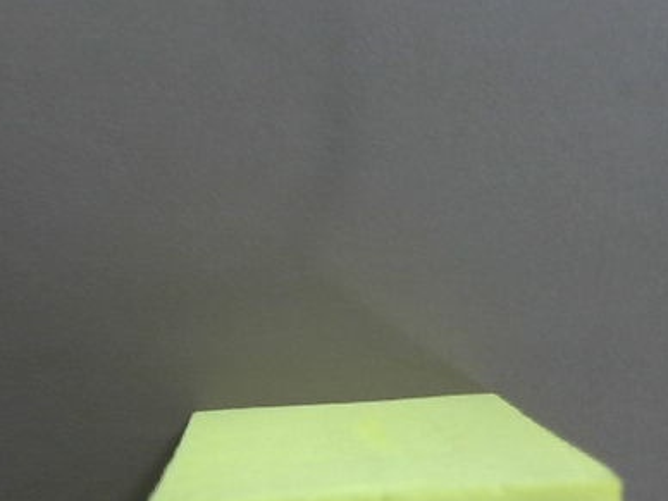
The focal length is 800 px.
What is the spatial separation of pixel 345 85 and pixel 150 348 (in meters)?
0.067

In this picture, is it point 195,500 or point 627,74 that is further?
point 627,74

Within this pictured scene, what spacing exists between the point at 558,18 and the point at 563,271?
0.171ft

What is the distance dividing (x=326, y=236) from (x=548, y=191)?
4.7 cm

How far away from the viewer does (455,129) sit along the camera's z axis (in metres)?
0.167

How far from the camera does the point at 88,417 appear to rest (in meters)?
0.161

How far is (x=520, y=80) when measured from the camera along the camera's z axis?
168mm

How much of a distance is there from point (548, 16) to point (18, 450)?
0.141m

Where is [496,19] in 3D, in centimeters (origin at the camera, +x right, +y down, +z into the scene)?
(3.3, -4.7, 16.8)

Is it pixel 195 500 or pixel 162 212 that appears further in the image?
pixel 162 212

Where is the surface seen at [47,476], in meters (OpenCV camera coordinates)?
(-0.059, 0.046, 0.160)

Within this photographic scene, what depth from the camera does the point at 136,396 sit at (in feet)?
0.530

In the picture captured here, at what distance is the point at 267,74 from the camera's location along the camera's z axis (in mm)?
164

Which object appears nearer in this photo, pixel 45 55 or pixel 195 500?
pixel 195 500

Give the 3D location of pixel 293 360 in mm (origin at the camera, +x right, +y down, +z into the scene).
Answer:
(-8, 23, 164)

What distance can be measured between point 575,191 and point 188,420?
9.3 centimetres

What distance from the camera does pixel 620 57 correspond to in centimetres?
17.0

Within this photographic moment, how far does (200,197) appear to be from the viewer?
16.3cm

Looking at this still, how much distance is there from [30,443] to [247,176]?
7.1 cm

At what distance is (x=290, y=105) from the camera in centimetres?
16.4

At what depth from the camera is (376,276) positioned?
0.543ft
